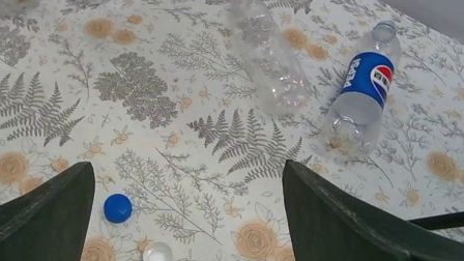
- Trimming the image from the bottom edge upward, which of the blue cap at <116, 206> or the Pepsi-labelled bottle at <351, 124> stays visible longer?
1. the blue cap 2. the Pepsi-labelled bottle
- 2. the Pepsi-labelled bottle
- Is the Pepsi-labelled bottle at <351, 124>'s pixel column index in the image lower than the blue cap at <116, 206>'s?
1. yes 2. no
- 2. no
- Panning which way, right or left, would carry the blue cap at <116, 206> out of view before it ever reaches the centre?
1. left 2. right
- 2. right
- Should the camera swing right or left to carry the Pepsi-labelled bottle at <351, 124> away from the centre of the view?
1. left 2. right
- 1. left
